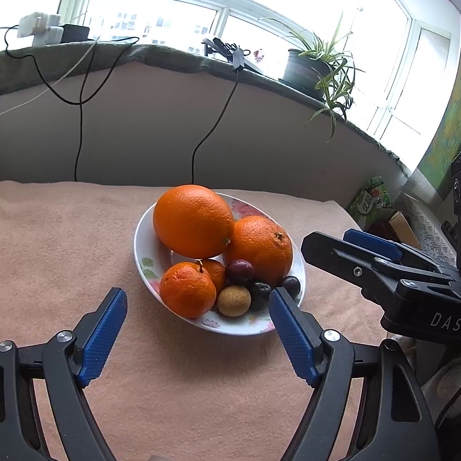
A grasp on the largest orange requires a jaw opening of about 7 cm.
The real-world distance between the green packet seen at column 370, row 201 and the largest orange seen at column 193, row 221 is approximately 82 cm.
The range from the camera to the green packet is 67 cm.
